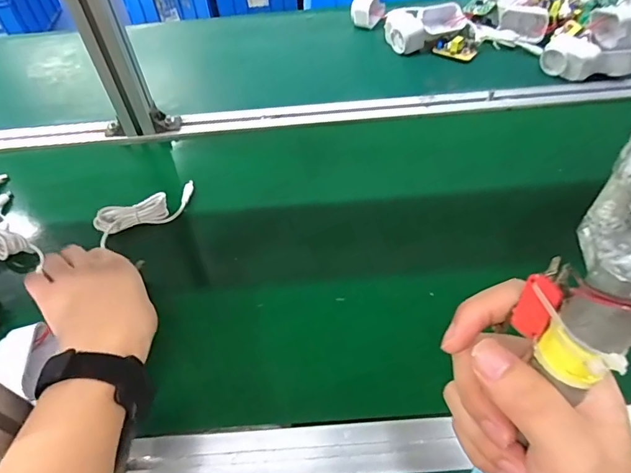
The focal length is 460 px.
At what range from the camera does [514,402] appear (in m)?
0.187

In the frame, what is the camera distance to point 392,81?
0.776 meters

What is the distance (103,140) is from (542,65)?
647 millimetres

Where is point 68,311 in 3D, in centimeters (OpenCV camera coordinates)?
(-18.5, 5.6, 33.8)

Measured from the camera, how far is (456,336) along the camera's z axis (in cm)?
21.5

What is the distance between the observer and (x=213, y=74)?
0.811 metres

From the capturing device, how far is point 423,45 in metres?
0.737

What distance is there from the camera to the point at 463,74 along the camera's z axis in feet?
2.378

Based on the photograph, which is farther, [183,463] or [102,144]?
[102,144]

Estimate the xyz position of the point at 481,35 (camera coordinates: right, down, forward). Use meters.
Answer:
(0.265, -0.322, 0.751)

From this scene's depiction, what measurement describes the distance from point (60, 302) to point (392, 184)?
470 millimetres

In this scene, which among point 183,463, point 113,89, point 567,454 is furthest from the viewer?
point 113,89

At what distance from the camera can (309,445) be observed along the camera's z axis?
0.369 metres

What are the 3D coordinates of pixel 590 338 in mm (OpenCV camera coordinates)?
(102, 38, 171)

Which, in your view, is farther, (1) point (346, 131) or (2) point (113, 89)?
(1) point (346, 131)

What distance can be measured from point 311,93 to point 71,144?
1.312 feet

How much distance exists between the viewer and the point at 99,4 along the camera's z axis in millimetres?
510

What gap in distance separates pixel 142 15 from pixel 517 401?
275.3 cm

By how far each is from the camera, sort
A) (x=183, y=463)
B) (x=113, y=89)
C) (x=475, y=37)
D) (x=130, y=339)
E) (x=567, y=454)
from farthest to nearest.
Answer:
(x=475, y=37) → (x=113, y=89) → (x=183, y=463) → (x=130, y=339) → (x=567, y=454)

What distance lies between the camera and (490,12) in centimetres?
79.0

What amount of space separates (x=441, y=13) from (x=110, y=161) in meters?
0.560

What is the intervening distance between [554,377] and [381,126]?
0.504 meters
